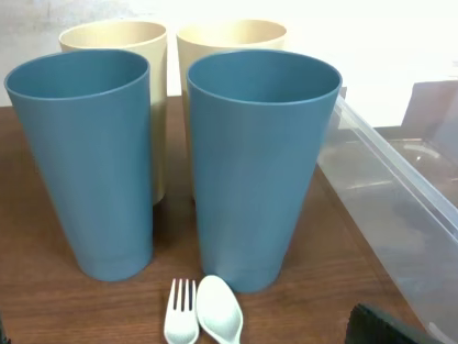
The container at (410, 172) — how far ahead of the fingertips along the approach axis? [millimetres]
148 mm more.
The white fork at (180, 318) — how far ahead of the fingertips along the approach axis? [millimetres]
130 mm or so.
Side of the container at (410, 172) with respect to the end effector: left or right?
Right, judging by the image.
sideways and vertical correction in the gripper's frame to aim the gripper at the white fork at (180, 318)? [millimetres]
It's 1 mm right and 126 mm down in the gripper's frame.
